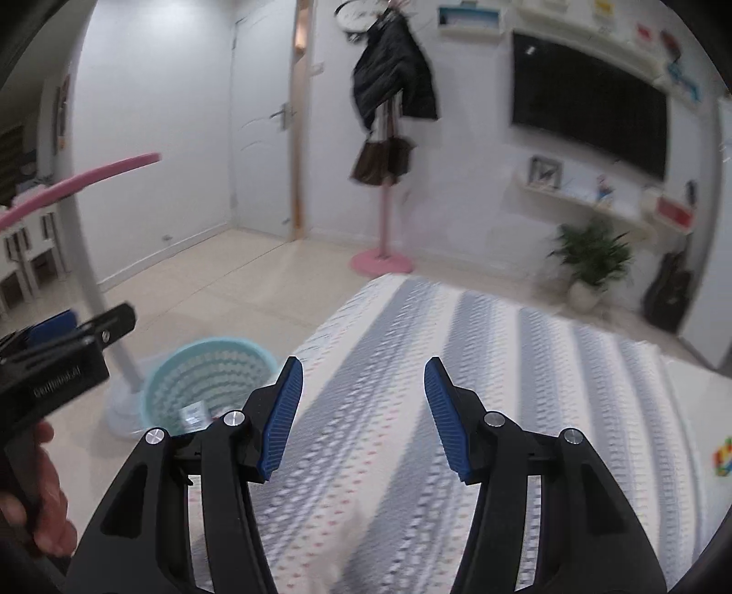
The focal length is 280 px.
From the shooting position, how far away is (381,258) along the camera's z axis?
168.1cm

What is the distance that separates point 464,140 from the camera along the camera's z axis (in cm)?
135.8

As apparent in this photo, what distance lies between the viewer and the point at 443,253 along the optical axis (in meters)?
1.726

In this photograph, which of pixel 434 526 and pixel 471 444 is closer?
pixel 471 444

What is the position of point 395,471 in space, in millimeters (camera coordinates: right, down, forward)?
(30, 177, 247)

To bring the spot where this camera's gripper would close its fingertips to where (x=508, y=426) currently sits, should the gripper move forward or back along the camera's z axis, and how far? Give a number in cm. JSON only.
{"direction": "back", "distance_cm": 6.0}

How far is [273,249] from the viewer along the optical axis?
6.156 ft

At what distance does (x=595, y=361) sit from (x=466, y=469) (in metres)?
0.502

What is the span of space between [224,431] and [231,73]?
8.952 feet

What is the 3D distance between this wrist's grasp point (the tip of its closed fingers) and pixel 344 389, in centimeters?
23.2

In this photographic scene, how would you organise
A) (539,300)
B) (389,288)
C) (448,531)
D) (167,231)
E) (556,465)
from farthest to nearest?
(167,231) → (539,300) → (389,288) → (448,531) → (556,465)

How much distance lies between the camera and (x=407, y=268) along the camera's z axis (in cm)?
159.2

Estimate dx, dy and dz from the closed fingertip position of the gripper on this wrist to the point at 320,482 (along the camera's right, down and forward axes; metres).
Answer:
(-0.046, 0.145, 0.101)

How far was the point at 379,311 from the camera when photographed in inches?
19.46

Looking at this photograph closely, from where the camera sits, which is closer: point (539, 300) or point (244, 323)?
point (244, 323)

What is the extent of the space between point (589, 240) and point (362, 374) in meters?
1.433

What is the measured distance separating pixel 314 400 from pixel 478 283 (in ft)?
4.613

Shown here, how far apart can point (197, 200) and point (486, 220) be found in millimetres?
2137

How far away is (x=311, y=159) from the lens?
1.781 m

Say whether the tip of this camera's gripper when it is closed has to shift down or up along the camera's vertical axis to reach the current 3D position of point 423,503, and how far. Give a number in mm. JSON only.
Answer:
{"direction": "down", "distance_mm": 161}

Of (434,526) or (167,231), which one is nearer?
(434,526)

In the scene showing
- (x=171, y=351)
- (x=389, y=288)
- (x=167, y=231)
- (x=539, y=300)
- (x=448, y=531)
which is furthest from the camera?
(x=167, y=231)

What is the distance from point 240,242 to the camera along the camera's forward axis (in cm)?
200.7

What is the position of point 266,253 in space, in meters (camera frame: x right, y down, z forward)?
(-0.673, -0.296, 1.818)

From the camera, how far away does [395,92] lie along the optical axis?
991mm

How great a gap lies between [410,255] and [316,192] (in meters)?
0.798

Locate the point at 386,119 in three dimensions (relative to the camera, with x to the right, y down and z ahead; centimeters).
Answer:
(10.7, -92.5, 126.1)
